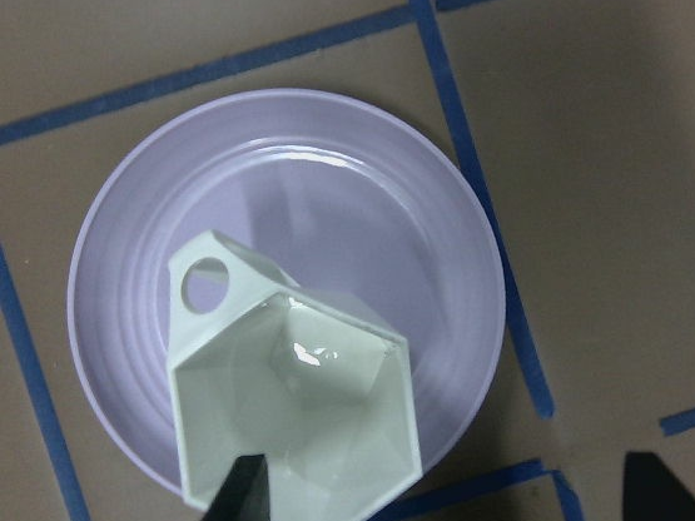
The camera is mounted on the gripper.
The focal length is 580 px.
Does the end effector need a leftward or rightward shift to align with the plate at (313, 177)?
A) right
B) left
B
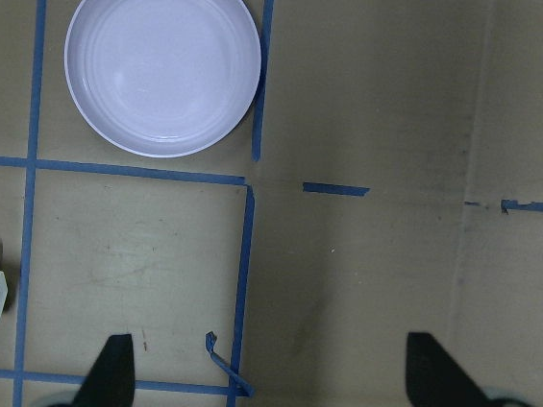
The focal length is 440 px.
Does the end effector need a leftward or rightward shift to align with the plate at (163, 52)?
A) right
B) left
B
